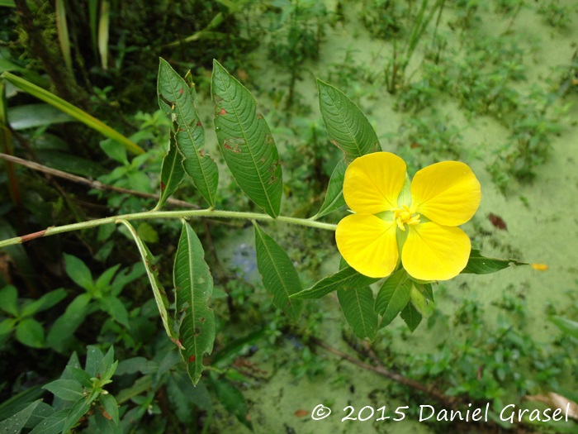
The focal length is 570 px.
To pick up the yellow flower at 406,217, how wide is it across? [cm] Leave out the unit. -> 4.5
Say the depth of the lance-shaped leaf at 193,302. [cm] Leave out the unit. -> 21.7
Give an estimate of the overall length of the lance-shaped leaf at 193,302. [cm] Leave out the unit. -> 6.1
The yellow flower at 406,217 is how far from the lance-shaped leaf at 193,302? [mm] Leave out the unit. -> 86
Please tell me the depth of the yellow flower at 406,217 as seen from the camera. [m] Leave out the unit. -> 0.203
